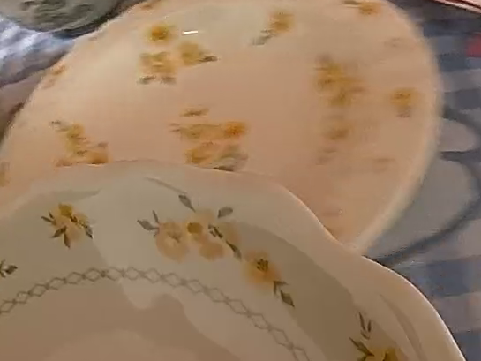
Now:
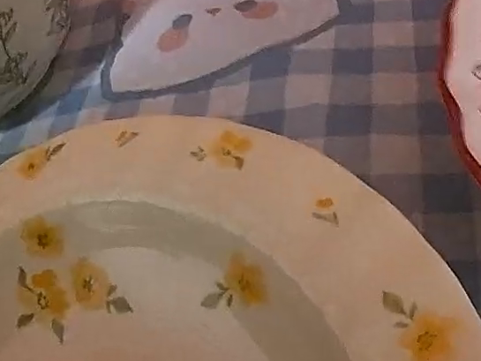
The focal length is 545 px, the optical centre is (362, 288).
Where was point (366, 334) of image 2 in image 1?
[344, 17]
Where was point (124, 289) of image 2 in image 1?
[214, 50]
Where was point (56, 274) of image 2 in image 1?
[172, 53]
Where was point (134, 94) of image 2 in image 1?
out of view
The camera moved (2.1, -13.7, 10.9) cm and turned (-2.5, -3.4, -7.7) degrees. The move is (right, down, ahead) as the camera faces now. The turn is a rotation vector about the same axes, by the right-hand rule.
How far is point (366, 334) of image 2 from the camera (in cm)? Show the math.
Same point in image 1: (344, 17)
Lens distortion: too large to triangulate
Depth by eye ≈ 10.4 cm
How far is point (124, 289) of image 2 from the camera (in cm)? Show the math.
Same point in image 1: (214, 50)
Lens distortion: too large to triangulate
Depth by eye ≈ 13.4 cm
